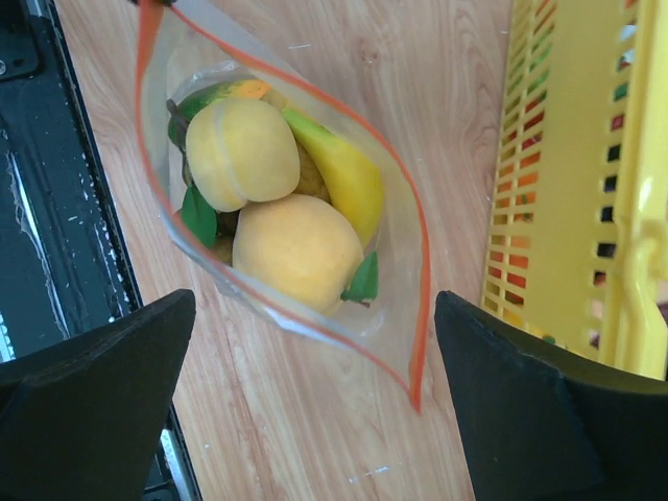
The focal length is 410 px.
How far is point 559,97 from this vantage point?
0.871 ft

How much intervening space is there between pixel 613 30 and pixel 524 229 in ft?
0.443

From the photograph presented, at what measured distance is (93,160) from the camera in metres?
0.386

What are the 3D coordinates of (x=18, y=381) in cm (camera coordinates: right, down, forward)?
(-5.2, 2.2, 6.7)

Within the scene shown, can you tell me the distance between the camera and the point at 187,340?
5.56 inches

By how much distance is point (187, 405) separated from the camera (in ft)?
1.293

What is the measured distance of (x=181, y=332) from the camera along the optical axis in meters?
0.137

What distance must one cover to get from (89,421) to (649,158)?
0.212 metres

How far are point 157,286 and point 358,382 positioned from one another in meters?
0.217

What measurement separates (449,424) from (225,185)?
33.3 cm

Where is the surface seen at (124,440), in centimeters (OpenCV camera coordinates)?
(-5.1, 4.8, 10.0)

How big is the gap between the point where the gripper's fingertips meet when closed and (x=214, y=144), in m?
0.104

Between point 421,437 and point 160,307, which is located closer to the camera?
point 160,307

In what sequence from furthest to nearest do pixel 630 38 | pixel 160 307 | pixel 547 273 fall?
1. pixel 547 273
2. pixel 630 38
3. pixel 160 307

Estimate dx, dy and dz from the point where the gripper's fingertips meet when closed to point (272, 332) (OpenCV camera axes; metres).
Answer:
(-0.050, 0.063, 0.246)

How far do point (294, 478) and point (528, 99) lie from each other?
404 millimetres

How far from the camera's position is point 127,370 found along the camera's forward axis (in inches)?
3.97

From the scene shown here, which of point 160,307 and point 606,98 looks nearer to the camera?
point 160,307

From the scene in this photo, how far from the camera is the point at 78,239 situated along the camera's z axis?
38.5 cm

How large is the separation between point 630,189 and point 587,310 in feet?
0.231

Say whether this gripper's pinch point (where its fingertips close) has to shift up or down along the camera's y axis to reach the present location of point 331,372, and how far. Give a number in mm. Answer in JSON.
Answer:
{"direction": "down", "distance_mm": 102}

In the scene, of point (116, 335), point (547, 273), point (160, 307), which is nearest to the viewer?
point (116, 335)

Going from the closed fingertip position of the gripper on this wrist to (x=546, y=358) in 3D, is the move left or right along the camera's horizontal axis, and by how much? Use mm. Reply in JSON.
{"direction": "right", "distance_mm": 52}

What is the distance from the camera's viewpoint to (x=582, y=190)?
0.227 m

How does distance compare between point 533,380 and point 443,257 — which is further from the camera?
point 443,257

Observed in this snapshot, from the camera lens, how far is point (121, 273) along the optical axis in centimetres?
38.9

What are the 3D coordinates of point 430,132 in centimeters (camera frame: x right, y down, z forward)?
(9.7, -11.3, 39.5)
